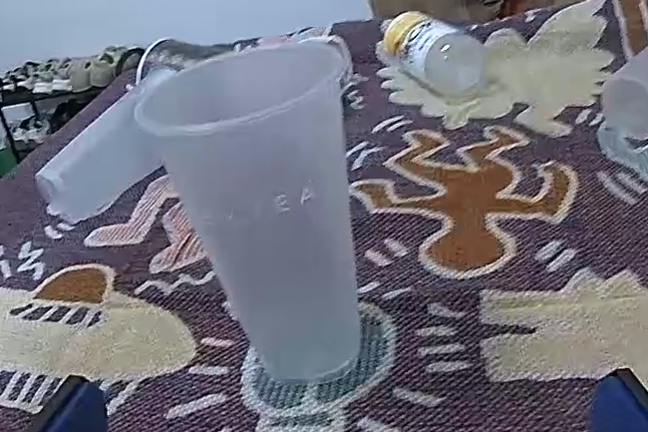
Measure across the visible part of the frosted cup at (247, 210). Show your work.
Actual size: about 14.5 cm
Edge pixels: (236, 51), (257, 354)
Size in the image = sqrt((257 - 236)^2 + (354 - 51)^2) = 304 px
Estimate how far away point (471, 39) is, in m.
0.551
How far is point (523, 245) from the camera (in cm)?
36.4
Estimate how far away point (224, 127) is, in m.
0.208
